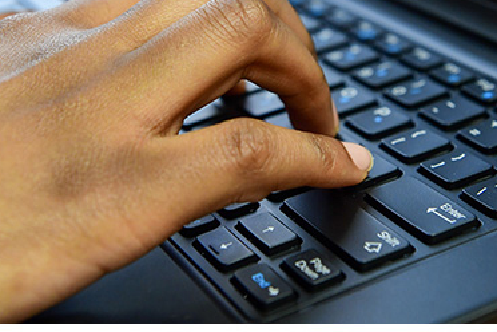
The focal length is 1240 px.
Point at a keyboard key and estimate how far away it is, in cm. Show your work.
Pixel: (348, 228)
Edges: (291, 198), (400, 256)
Size in the image = sqrt((400 - 291)^2 + (256 - 198)^2) = 123 px
Real size ≈ 3.0 cm
Depth = focal length * real size / size in the image = 1240 * 3.0 / 123 = 30.2 cm
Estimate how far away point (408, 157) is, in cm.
33.2
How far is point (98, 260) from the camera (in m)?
0.280
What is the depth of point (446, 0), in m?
0.419
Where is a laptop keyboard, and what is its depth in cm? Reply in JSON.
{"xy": [412, 142], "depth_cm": 33.9}
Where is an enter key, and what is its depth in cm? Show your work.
Pixel: (422, 209)
Edges: (373, 190), (469, 228)
Size in the image = sqrt((469 - 373)^2 + (228 - 190)^2) = 103 px
Real size ≈ 2.6 cm
Depth = focal length * real size / size in the image = 1240 * 2.6 / 103 = 31.3 cm
